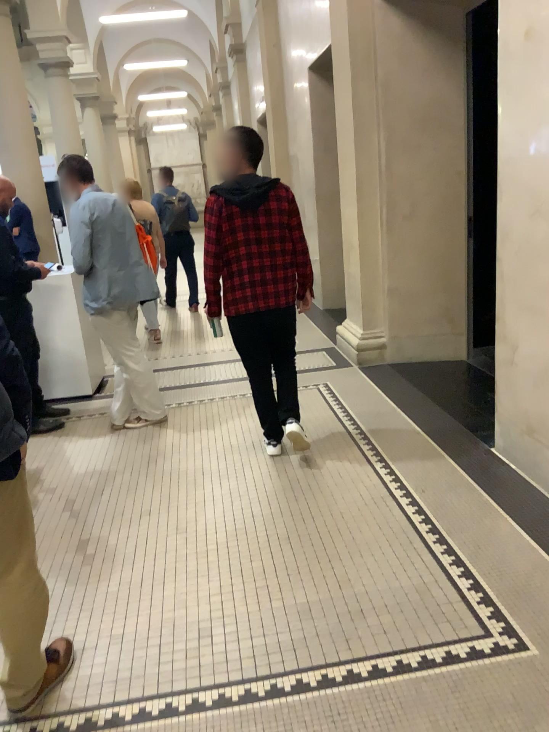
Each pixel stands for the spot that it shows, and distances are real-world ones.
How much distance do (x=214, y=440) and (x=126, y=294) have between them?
42.3 inches

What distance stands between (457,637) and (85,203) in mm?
3094

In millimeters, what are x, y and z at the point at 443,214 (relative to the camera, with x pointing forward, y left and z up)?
(4652, -1277, 1138)

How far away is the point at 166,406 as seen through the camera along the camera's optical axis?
4.46 metres

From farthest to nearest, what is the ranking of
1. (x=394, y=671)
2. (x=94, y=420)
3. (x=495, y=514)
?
(x=94, y=420) → (x=495, y=514) → (x=394, y=671)

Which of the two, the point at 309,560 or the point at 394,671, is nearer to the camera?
the point at 394,671

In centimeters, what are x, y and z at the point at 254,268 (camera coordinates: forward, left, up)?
(310, 11, 48)

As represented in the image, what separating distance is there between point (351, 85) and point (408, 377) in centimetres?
224

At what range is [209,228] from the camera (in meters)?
3.10

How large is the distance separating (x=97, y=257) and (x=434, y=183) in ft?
8.35

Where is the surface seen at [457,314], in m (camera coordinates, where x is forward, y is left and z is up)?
(4.91, -1.46, 0.40)

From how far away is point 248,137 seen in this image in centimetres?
310

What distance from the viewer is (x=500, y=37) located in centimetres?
260

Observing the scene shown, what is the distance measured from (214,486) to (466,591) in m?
1.43

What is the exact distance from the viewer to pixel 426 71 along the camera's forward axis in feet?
14.4

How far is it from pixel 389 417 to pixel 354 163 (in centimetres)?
207

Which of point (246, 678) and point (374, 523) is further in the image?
point (374, 523)

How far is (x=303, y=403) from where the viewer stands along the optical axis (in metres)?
4.36

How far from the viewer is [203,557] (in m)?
2.57

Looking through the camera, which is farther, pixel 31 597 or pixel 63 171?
pixel 63 171

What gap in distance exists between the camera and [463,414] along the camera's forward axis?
3830 millimetres

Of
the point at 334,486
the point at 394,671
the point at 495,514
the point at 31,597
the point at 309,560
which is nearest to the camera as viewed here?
the point at 31,597

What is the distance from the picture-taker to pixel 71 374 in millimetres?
4742
